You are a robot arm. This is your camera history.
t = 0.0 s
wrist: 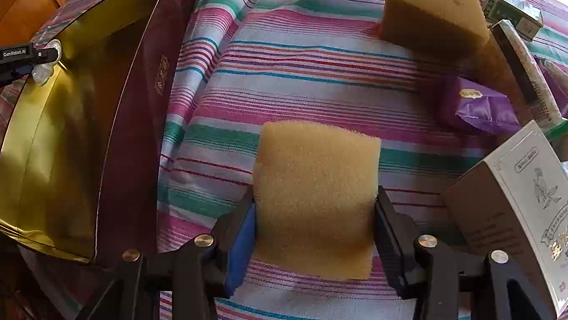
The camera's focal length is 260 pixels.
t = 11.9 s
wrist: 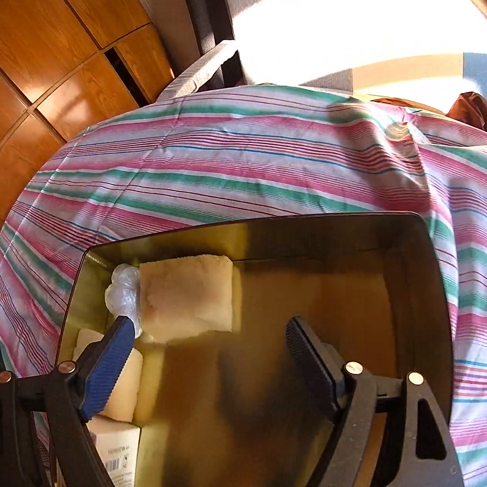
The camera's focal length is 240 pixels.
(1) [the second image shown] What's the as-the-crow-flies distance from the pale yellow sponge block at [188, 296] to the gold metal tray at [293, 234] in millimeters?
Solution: 85 mm
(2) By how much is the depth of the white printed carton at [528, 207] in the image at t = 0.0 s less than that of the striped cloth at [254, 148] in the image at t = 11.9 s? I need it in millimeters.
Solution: 173 mm
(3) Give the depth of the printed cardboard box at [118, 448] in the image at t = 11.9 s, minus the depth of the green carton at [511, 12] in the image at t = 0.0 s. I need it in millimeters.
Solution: -61 mm
